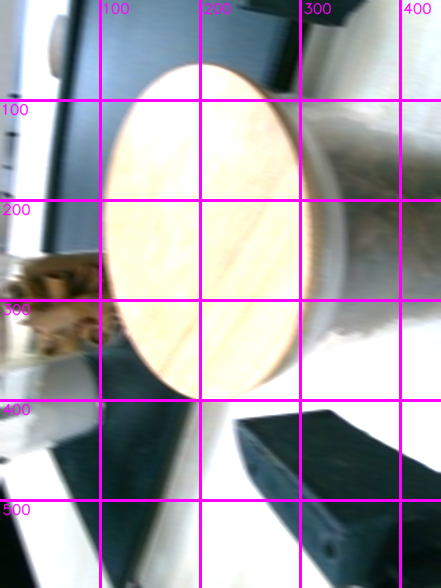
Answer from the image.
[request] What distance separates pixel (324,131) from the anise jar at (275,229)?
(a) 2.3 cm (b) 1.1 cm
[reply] (a)
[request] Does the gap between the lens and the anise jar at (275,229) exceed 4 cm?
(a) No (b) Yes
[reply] (b)
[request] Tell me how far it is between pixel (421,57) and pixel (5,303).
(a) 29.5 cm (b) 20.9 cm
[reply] (b)
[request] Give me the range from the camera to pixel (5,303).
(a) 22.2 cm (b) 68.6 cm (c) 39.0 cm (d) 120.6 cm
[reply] (a)
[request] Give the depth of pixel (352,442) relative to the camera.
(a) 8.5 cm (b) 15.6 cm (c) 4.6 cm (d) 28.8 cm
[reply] (a)
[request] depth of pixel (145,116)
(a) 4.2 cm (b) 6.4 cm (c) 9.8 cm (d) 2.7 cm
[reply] (c)
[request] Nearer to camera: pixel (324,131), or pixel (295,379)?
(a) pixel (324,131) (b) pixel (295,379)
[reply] (a)
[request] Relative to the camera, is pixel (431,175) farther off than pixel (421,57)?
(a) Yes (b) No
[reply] (b)
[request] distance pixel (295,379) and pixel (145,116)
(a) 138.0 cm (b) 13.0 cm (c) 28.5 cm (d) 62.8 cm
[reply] (b)
